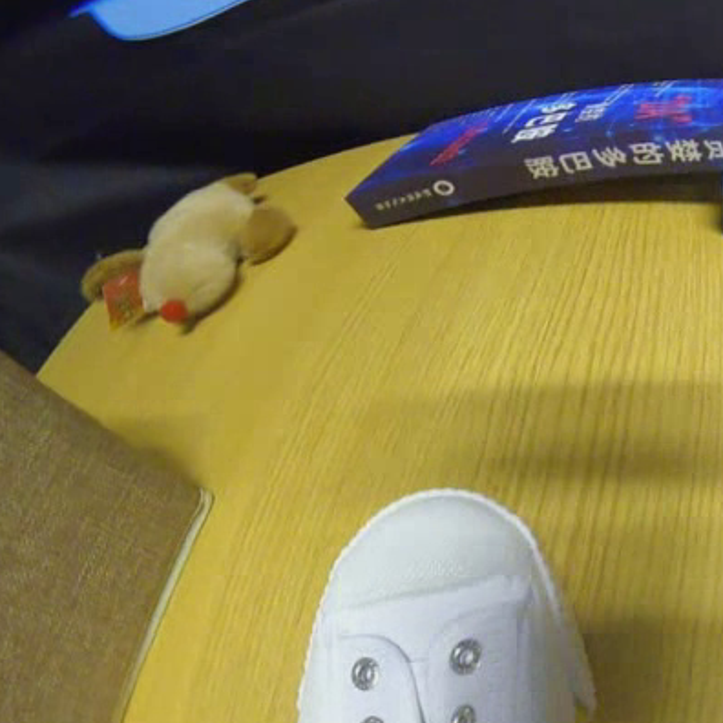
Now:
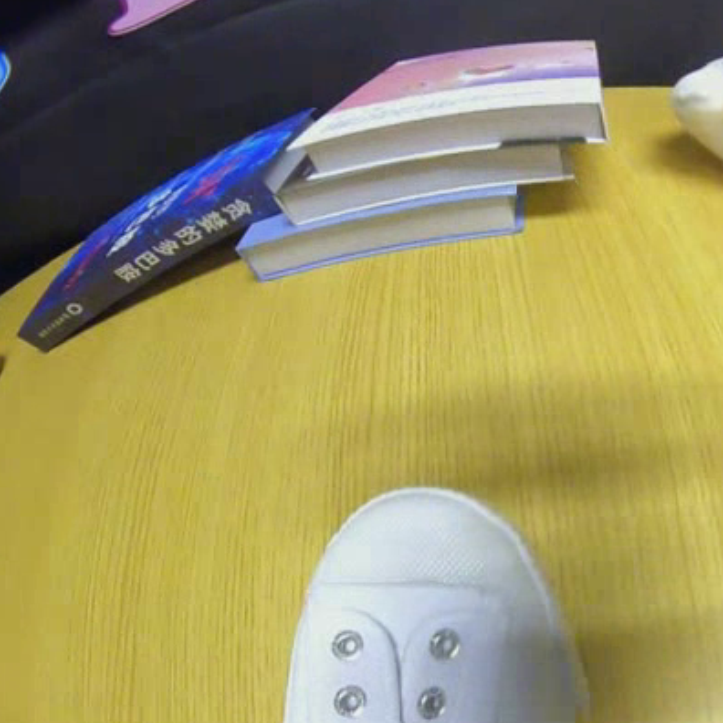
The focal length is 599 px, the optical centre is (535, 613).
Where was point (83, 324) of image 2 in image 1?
[443, 209]
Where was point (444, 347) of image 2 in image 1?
out of view
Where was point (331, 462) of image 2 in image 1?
out of view
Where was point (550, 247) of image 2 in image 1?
out of view
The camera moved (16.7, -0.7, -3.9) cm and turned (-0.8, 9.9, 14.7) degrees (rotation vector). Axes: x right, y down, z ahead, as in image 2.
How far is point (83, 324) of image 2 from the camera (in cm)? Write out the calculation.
Match in image 1: (443, 209)
Lens distortion: too large to triangulate
Depth by eye ≈ 30.9 cm
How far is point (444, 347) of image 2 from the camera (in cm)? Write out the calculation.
Match in image 1: out of view, so can't triangulate
Depth by eye ≈ 24.1 cm
